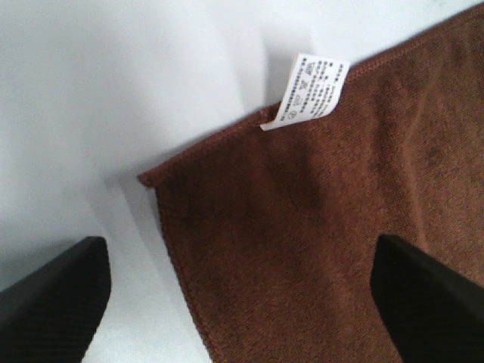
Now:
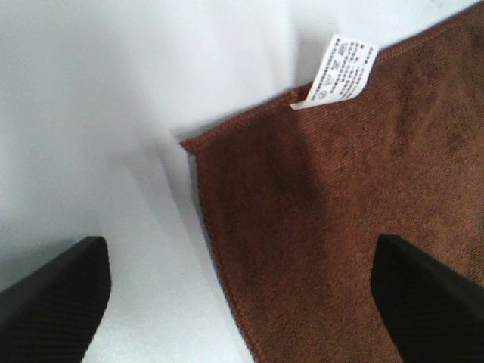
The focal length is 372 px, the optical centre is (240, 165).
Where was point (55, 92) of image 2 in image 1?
[61, 94]
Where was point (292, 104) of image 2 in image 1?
moved
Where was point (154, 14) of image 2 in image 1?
[160, 15]
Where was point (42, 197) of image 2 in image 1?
[48, 198]
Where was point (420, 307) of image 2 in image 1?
on the gripper
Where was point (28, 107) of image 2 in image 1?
[34, 109]
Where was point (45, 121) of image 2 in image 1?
[51, 122]
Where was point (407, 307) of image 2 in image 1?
on the gripper
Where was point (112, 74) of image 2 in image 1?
[118, 75]
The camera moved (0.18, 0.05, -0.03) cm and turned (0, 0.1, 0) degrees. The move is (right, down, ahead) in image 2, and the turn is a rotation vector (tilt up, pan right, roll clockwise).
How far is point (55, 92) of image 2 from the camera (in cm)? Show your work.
Match in image 1: (61, 94)
Lens distortion: small
Without the rotation = (61, 94) rotated by (0, -0.1, 0) degrees = (60, 94)
Disparity in x = 60 - 55 = 5 px, too small to triangulate
Depth ≈ 11.7 cm
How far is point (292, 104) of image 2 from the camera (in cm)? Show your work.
Match in image 1: it moved, so can't triangulate
Depth ≈ 15.1 cm
